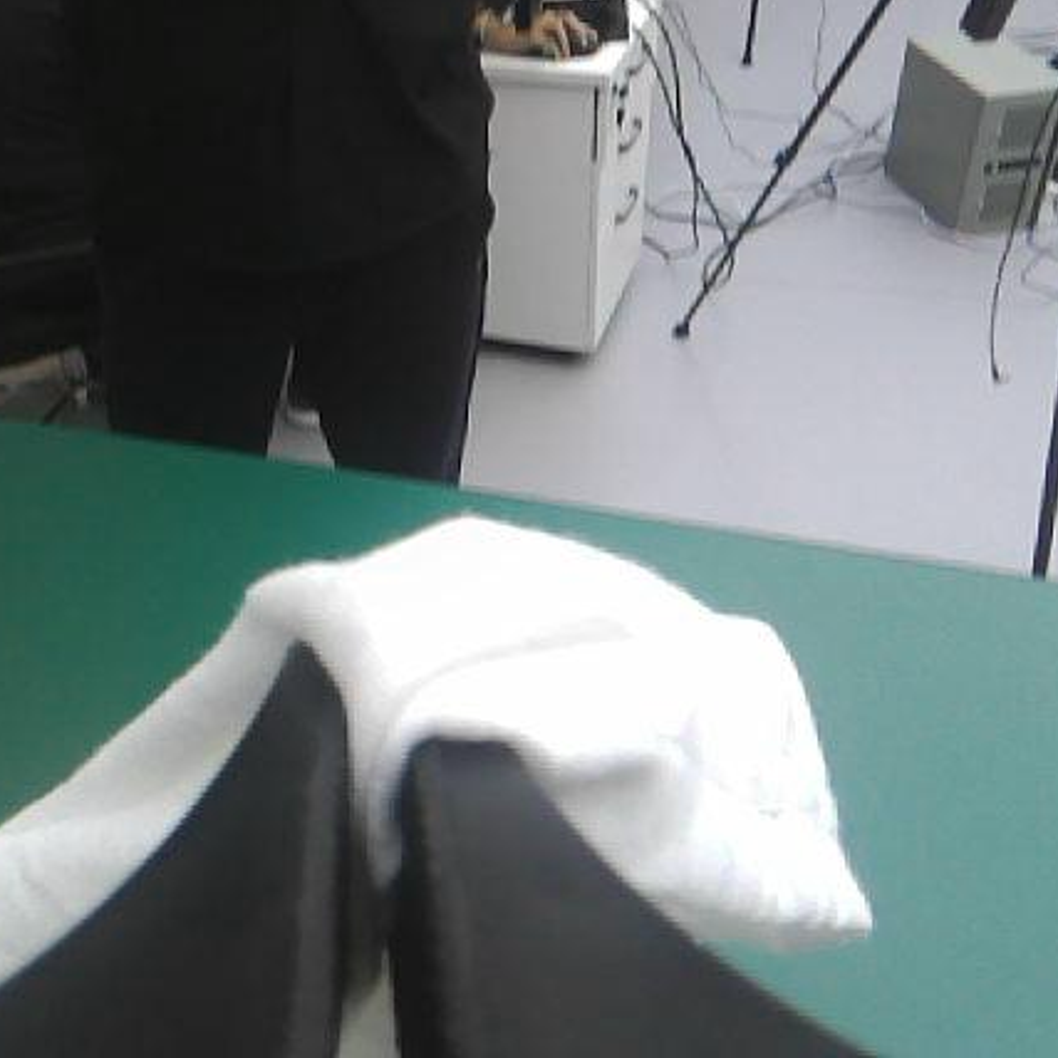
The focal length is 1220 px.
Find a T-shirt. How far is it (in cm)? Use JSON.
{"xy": [288, 105], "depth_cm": 101.0}
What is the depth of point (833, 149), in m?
2.94
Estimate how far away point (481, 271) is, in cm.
118.6
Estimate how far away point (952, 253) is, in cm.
252.5
